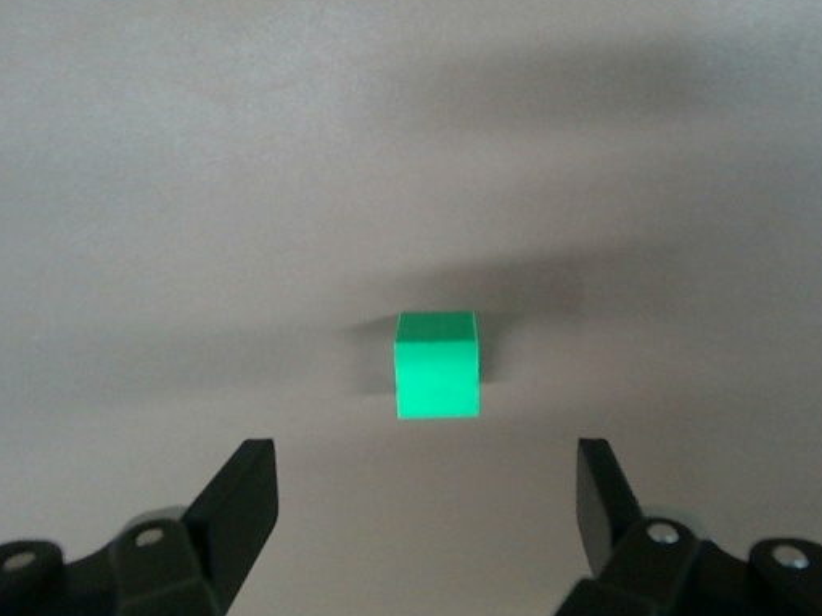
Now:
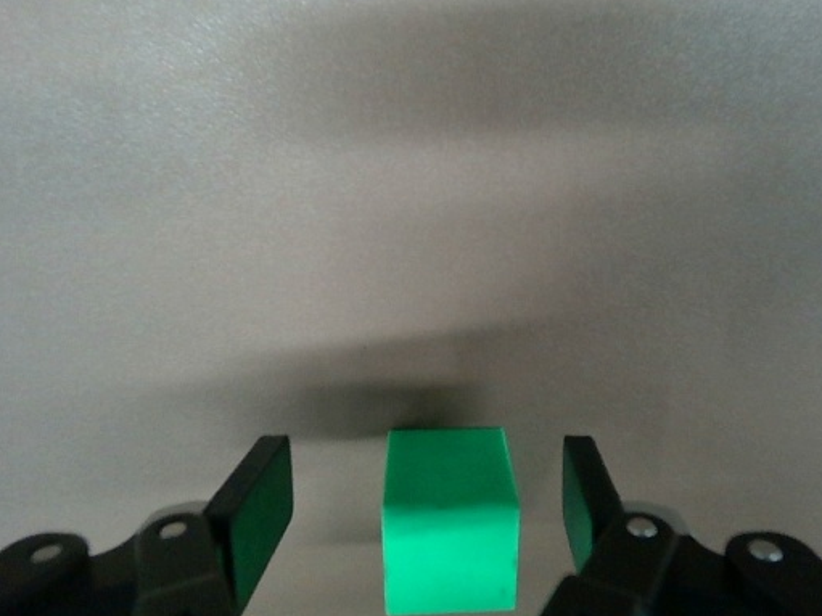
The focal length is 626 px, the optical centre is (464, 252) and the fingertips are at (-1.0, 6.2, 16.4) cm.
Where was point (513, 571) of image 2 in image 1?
[477, 389]
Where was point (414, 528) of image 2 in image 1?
[414, 357]
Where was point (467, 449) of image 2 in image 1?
[449, 318]
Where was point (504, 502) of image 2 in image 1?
[468, 339]
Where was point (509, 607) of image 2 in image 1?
[474, 413]
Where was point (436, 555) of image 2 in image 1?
[427, 377]
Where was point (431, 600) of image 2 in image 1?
[426, 408]
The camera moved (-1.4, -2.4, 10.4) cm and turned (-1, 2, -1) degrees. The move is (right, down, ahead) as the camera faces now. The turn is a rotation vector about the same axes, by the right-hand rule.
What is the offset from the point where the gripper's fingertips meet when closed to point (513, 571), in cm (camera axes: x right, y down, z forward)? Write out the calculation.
In image 1: (477, 389)
Lens distortion: small
Without the rotation = (477, 389) rotated by (1, -2, 1) degrees = (453, 378)
Shift in y = 378 - 571 = -193 px
Pixels from centre = 378 - 252 = 126 px
Depth = (focal length * move down - pixels from centre * move ahead) / shift = (626 * (-2.4) - 126 * 10.4) / (-193) = (-1502.4 - 1310.4) / (-193) = -2812.8 / (-193) = 14.6 cm
Right of the camera = (x - centre x) * depth / focal length = (513 - 464) * 14.6 / 626 = 1.1 cm
Down from the camera = (y - centre y) * depth / focal length = (571 - 252) * 14.6 / 626 = 7.4 cm
From the fingertips = (right, down, depth) - fingertips = (1.1, 7.4, 14.6) - (-1.0, 6.2, 16.4) = (2.1, 1.2, -1.8) cm
Would the fingertips close on that exact spot? maybe
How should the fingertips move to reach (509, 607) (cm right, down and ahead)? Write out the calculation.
In image 1: (474, 413)
Lens distortion: small
Without the rotation = (474, 413) rotated by (1, -2, 1) degrees = (449, 401)
Shift in y = 401 - 607 = -206 px
Pixels from centre = 401 - 252 = 149 px
Depth = (focal length * move down - pixels from centre * move ahead) / shift = (626 * (-2.4) - 149 * 10.4) / (-206) = (-1502.4 - 1549.6) / (-206) = -3052 / (-206) = 14.8 cm
Right of the camera = (x - centre x) * depth / focal length = (509 - 464) * 14.8 / 626 = 1.1 cm
Down from the camera = (y - centre y) * depth / focal length = (607 - 252) * 14.8 / 626 = 8.4 cm
From the fingertips = (right, down, depth) - fingertips = (1.1, 8.4, 14.8) - (-1.0, 6.2, 16.4) = (2.1, 2.2, -1.6) cm
Would the fingertips close on that exact spot? no
